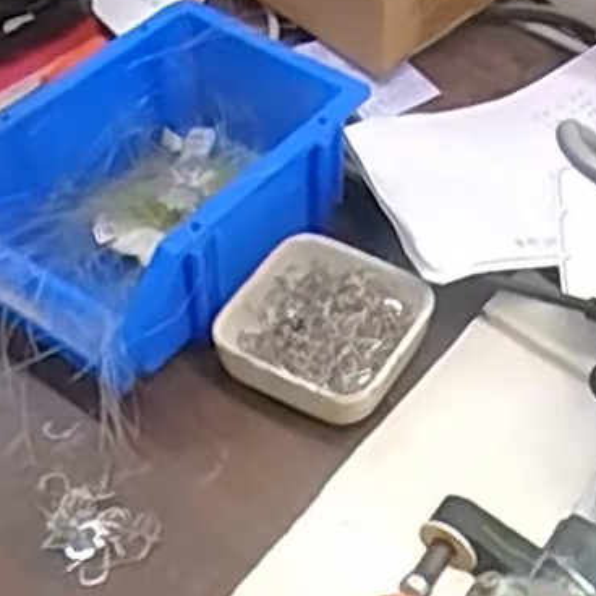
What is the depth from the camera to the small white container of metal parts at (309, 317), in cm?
52.7
